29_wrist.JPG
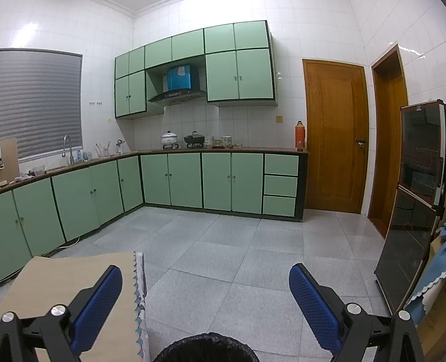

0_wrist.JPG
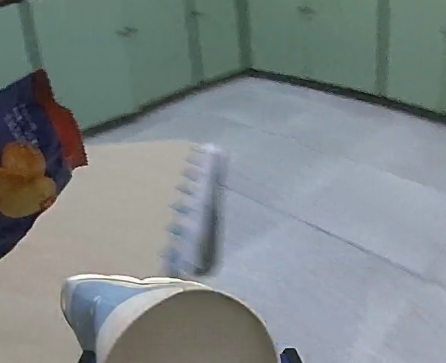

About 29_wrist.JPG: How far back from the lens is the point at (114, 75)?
2.74 m.
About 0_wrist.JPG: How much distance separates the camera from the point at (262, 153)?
1.77 m.
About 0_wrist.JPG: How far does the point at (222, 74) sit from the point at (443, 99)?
1.32 m.
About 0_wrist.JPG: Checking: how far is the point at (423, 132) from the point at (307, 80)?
0.82 m.
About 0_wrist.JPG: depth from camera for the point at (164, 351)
0.10 m.
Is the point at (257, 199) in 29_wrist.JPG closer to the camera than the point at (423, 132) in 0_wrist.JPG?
No.
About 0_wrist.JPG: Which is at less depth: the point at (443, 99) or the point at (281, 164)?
The point at (281, 164).
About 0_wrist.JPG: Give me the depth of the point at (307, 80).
2.51 m.
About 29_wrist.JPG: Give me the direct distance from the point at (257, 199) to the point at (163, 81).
2.33 m.
